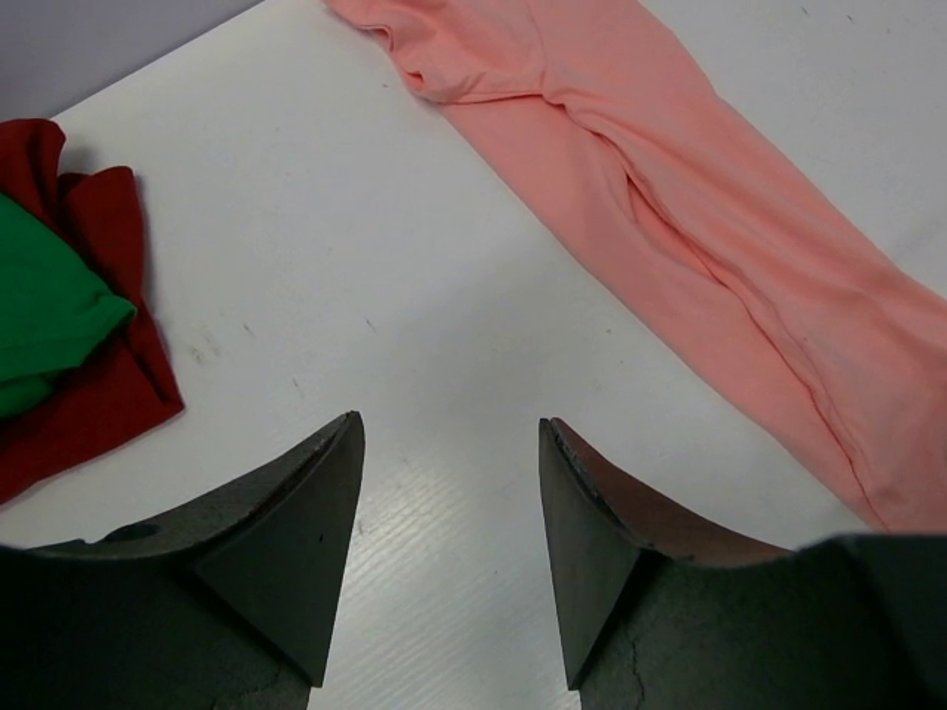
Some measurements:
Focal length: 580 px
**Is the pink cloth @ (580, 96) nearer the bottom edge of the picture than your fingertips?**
no

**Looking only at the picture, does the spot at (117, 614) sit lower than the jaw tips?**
yes

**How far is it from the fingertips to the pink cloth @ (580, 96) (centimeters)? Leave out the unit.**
37.4

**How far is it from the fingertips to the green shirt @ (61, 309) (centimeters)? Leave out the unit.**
32.7

